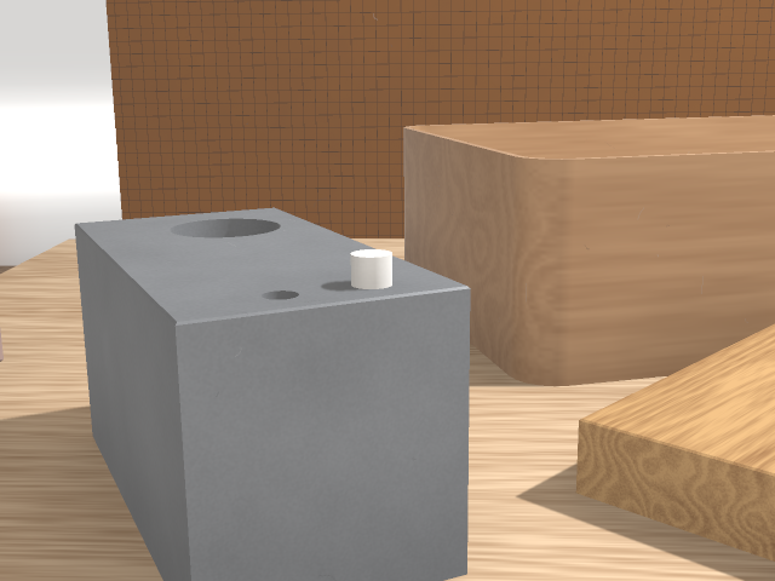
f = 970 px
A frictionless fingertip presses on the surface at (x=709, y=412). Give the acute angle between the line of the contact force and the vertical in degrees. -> 0
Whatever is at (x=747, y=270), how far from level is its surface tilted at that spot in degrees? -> 90
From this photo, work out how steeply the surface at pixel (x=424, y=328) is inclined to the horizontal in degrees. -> 90
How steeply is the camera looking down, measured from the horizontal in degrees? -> 14
